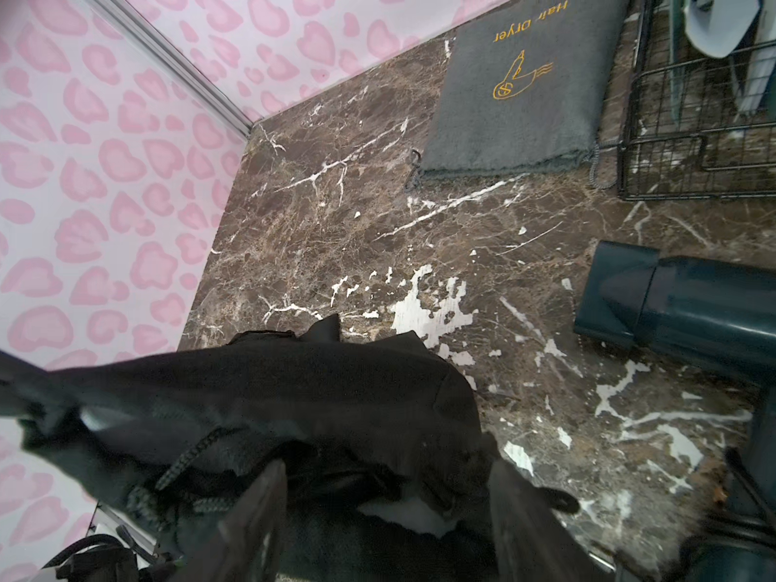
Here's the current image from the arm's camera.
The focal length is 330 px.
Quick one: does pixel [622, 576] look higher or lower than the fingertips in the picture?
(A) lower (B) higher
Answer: A
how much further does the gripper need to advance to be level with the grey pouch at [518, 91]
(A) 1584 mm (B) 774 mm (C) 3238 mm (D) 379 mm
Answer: D
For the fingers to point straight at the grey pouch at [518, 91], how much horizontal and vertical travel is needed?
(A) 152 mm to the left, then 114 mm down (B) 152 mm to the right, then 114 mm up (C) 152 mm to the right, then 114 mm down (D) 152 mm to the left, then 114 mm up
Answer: B
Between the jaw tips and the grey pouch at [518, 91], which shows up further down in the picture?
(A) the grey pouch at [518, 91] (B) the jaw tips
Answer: B
